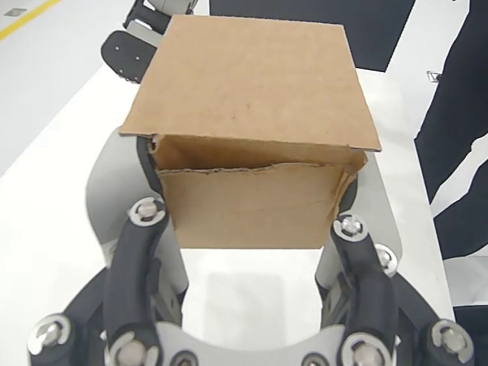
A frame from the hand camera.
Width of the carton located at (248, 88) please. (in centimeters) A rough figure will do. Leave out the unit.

8

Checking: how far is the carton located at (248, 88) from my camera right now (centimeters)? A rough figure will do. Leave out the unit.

11

